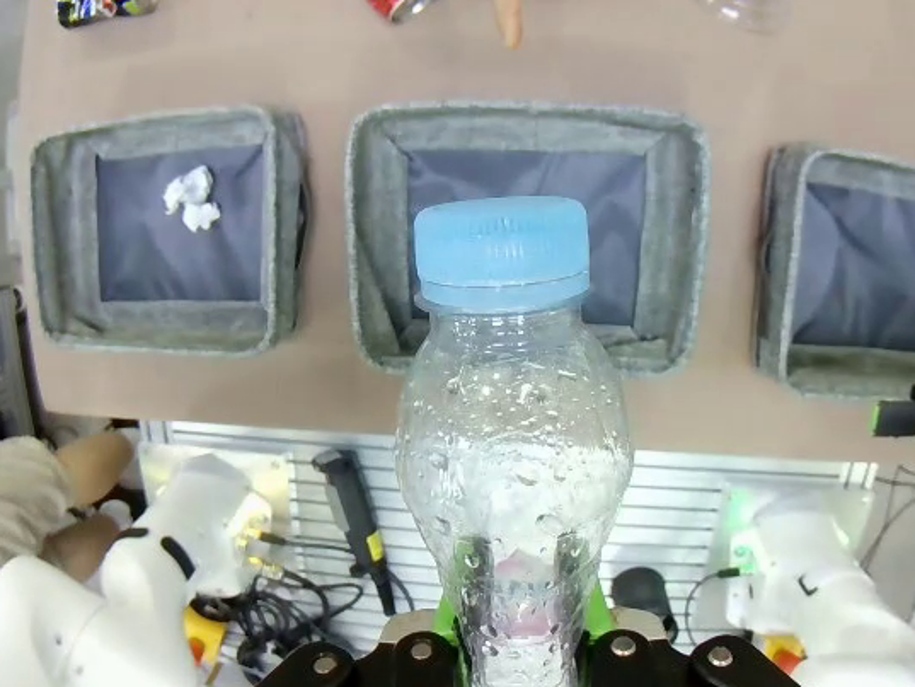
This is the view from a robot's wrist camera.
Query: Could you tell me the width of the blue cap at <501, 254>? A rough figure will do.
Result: I'd say 2 cm.
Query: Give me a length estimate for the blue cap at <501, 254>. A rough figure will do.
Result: Looks like 3 cm.
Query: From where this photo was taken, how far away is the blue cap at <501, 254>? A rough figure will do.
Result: It's about 9 cm away.
